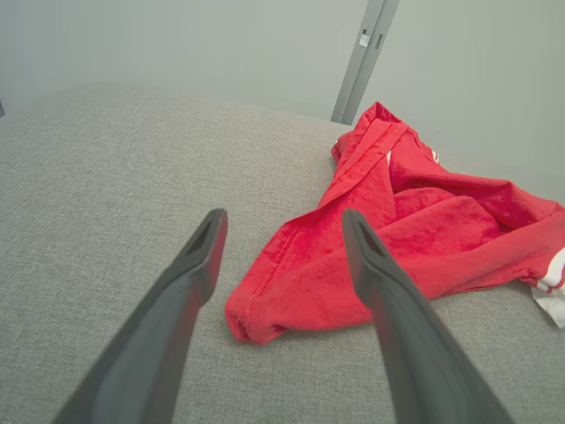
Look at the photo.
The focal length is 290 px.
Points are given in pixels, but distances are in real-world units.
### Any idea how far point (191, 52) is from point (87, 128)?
About 51.3 centimeters.

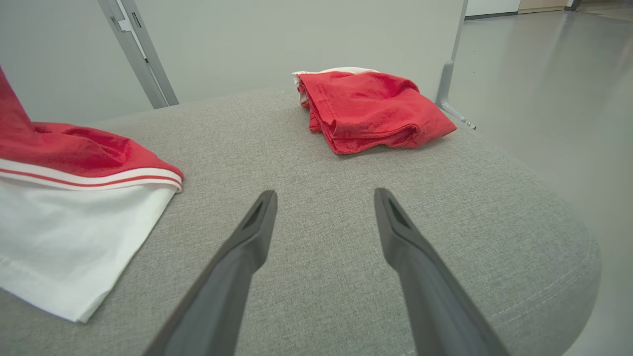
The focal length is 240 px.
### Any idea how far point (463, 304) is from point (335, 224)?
About 15.0 centimeters.

